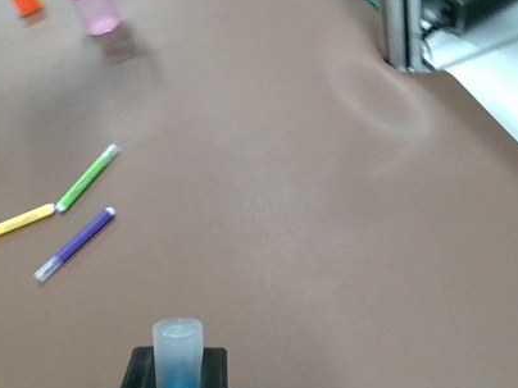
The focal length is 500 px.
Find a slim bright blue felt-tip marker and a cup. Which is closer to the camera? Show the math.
Slim bright blue felt-tip marker: at (108, 214), depth: about 68.1 cm
Cup: at (96, 5), depth: about 104.5 cm
Comparison: 68.1 < 104.5
Closer to the camera: slim bright blue felt-tip marker
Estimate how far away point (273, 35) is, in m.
0.87
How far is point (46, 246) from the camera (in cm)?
69.4
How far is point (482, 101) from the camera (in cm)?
61.5
